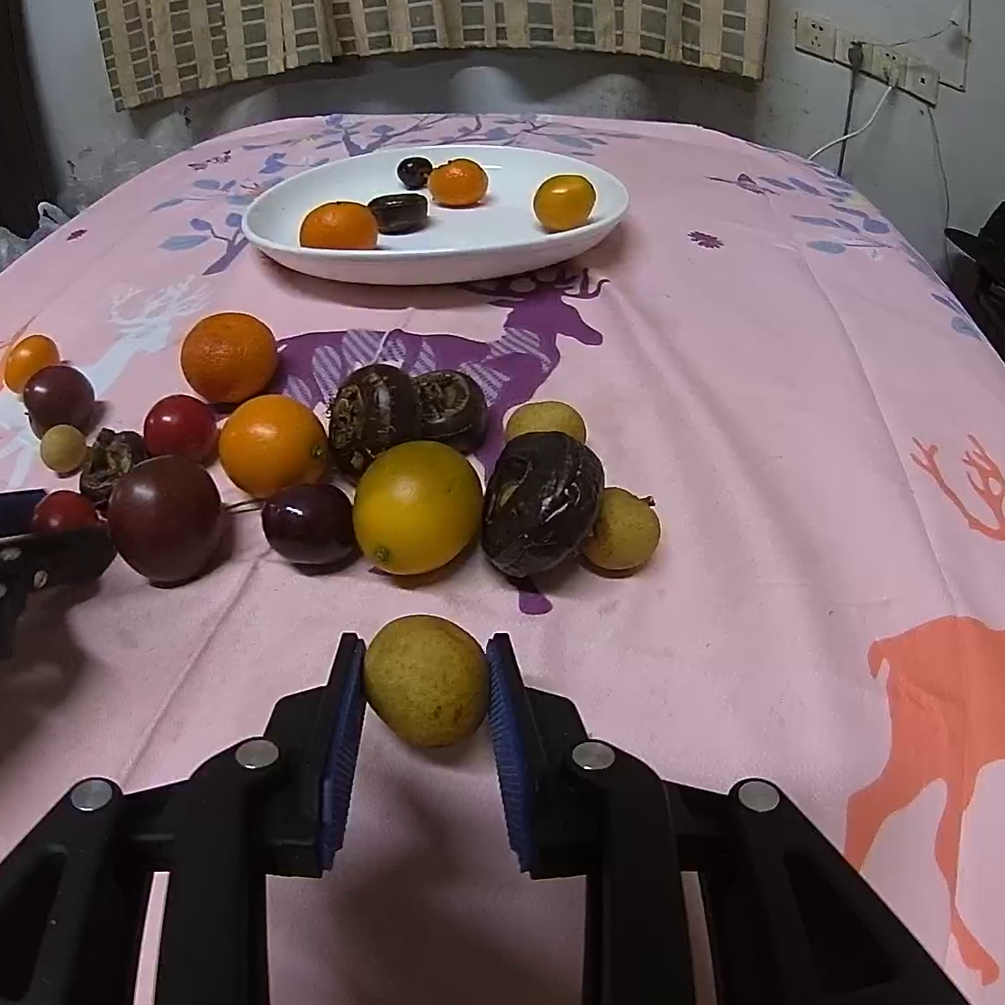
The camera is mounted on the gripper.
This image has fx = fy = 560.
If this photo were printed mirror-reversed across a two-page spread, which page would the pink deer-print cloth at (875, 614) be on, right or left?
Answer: left
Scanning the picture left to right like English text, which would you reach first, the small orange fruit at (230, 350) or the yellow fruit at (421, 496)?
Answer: the small orange fruit
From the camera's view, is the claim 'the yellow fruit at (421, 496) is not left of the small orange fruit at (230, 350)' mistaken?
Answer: no
